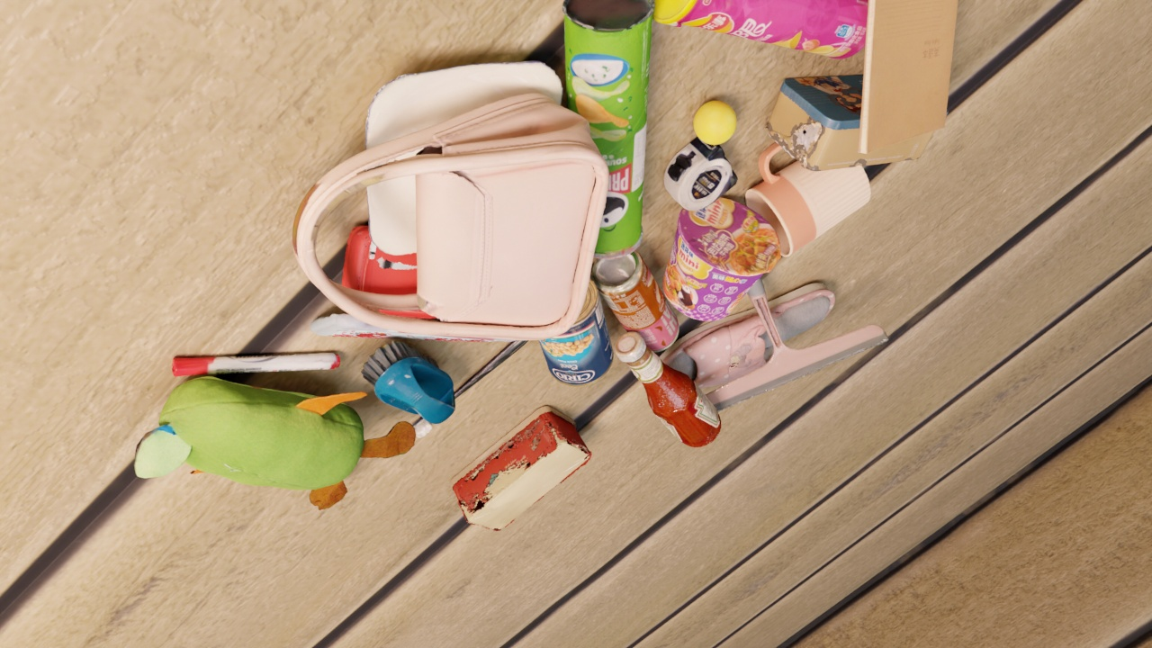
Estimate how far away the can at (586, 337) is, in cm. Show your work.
Edges: (591, 279), (591, 381)
Actual span ≈ 10.8 cm
Span in the image = 381 - 279 = 102 px
Focal length ≈ 830 px
Distance from the camera = focal length * actual span / span in the image = 830 * 10.8 / 102 = 87.9 cm
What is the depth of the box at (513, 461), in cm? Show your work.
Edges: (463, 515), (575, 427)
Actual span ≈ 18.0 cm
Span in the image = sqrt((575 - 463)^2 + (515 - 427)^2) = 142 px
Distance from the camera = focal length * actual span / span in the image = 830 * 18.0 / 142 = 105.2 cm
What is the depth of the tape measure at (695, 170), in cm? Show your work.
Edges: (668, 192), (722, 148)
Actual span ≈ 7.0 cm
Span in the image = sqrt((722 - 668)^2 + (192 - 148)^2) = 70 px
Distance from the camera = focal length * actual span / span in the image = 830 * 7.0 / 70 = 83.0 cm
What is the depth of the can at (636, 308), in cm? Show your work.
Edges: (610, 257), (664, 351)
Actual span ≈ 11.9 cm
Span in the image = sqrt((664 - 610)^2 + (351 - 257)^2) = 108 px
Distance from the camera = focal length * actual span / span in the image = 830 * 11.9 / 108 = 91.5 cm
